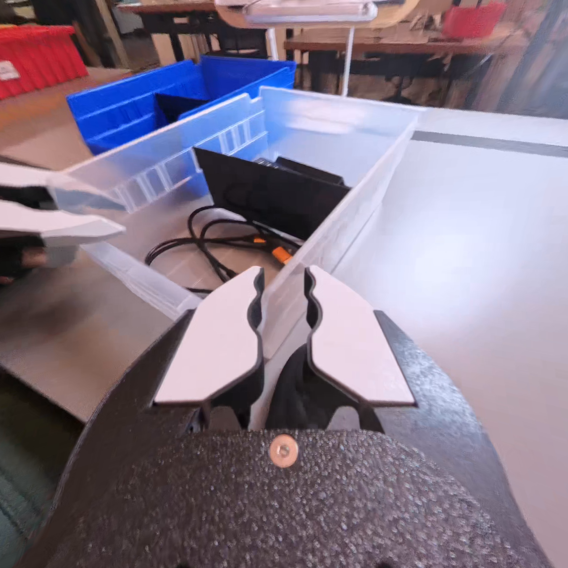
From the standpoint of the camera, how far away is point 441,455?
0.172ft

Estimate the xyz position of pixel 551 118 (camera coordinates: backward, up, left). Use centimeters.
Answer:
(-47.2, 32.7, -53.0)

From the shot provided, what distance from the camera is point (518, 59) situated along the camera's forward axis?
1107 millimetres

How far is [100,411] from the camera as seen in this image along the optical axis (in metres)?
0.06

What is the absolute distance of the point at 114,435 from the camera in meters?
0.06

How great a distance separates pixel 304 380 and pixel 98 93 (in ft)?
1.60

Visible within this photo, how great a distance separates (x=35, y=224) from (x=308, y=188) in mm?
213

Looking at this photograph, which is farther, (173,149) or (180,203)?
(180,203)

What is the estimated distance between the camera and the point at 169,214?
29.1 centimetres

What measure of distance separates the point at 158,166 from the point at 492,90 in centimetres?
210.0

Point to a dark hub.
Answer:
(307, 172)

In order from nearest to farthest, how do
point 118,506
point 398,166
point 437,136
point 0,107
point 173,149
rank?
point 118,506 → point 173,149 → point 398,166 → point 437,136 → point 0,107

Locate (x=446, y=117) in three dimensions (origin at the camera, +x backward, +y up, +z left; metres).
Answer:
(-0.497, 0.348, -0.339)

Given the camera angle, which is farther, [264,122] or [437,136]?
[437,136]

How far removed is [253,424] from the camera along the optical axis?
16.6 cm

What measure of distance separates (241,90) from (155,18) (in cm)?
221.6

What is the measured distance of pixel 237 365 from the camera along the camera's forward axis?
0.237 ft

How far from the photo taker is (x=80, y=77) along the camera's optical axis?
725 millimetres
